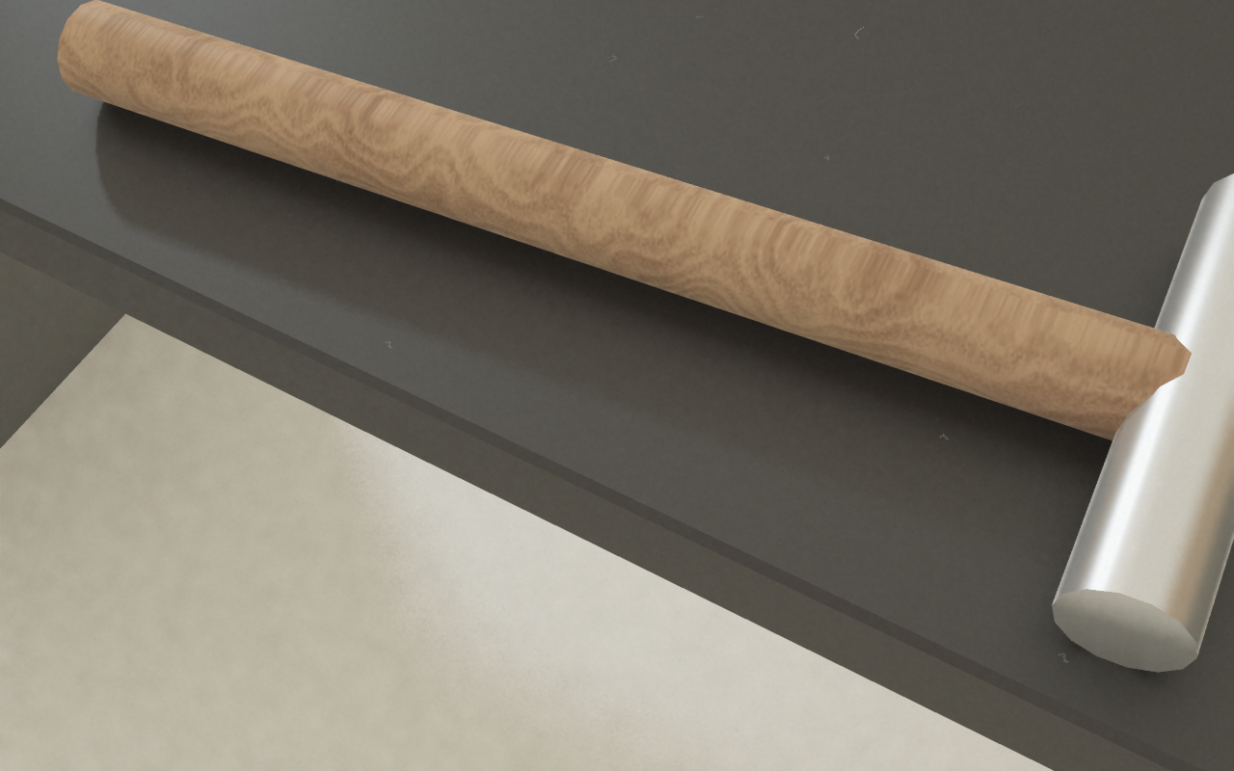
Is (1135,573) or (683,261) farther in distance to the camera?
(683,261)

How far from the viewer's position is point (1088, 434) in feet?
1.07

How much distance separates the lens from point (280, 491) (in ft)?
4.42

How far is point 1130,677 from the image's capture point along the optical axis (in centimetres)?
29.5

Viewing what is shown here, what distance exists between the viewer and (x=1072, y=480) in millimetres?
321

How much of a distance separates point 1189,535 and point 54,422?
1.29m

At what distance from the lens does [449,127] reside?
35.8 cm

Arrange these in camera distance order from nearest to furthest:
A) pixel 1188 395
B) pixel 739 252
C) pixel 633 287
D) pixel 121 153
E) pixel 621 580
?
pixel 1188 395 < pixel 739 252 < pixel 633 287 < pixel 121 153 < pixel 621 580

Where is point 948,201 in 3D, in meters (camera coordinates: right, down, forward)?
(0.079, -0.044, 0.367)

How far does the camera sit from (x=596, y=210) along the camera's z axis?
34.3 centimetres

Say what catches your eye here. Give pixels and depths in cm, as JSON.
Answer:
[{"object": "hammer", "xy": [789, 284], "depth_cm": 32.9}]

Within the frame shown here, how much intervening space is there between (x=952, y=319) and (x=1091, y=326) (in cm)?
2.7

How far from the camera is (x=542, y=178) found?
0.35 metres

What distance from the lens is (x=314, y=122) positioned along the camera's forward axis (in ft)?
1.20

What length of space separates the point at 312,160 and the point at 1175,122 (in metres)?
0.21

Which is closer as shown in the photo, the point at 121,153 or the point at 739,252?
the point at 739,252

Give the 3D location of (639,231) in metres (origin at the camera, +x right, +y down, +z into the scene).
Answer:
(0.005, -0.034, 0.340)

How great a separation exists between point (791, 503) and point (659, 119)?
4.58 inches
